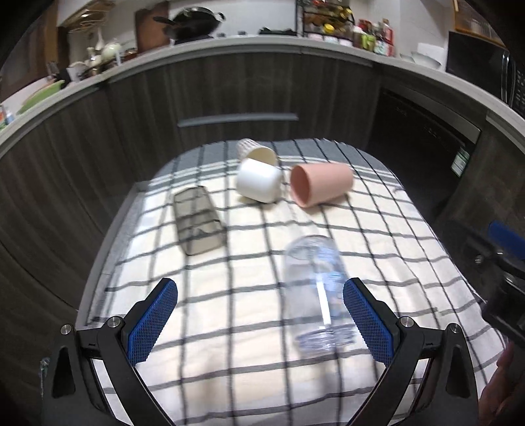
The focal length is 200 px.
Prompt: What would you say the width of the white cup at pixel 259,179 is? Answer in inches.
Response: The white cup at pixel 259,179 has a width of 2.9 in.

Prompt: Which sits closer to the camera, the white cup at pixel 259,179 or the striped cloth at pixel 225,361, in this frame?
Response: The nearer to the camera, of the white cup at pixel 259,179 and the striped cloth at pixel 225,361, is the striped cloth.

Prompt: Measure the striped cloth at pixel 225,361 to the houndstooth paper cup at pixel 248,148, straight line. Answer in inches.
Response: The vector from the striped cloth at pixel 225,361 to the houndstooth paper cup at pixel 248,148 has a length of 13.5 in.

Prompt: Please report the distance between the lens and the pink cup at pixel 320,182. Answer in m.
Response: The distance between the lens and the pink cup at pixel 320,182 is 0.298 m.

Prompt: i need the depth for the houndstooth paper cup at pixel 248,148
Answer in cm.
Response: Seen from the camera, the houndstooth paper cup at pixel 248,148 lies at a depth of 36.1 cm.

